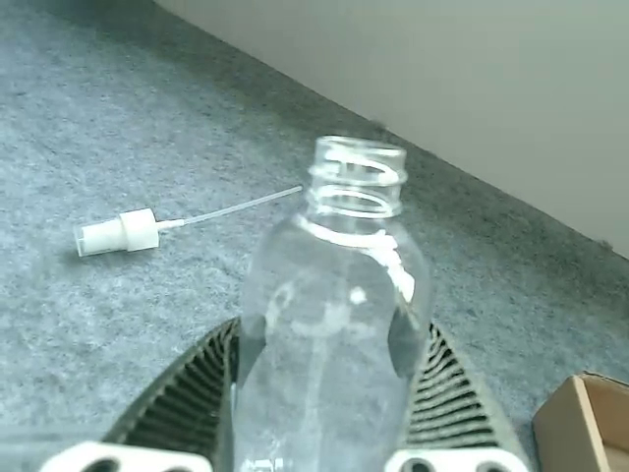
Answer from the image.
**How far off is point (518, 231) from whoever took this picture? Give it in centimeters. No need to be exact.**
38

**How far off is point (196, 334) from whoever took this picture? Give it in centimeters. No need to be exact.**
22

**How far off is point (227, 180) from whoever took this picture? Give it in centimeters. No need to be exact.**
33

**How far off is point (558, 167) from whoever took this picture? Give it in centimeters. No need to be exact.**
40

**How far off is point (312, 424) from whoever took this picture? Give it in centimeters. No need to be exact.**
11

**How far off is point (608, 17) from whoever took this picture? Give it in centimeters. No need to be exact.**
33

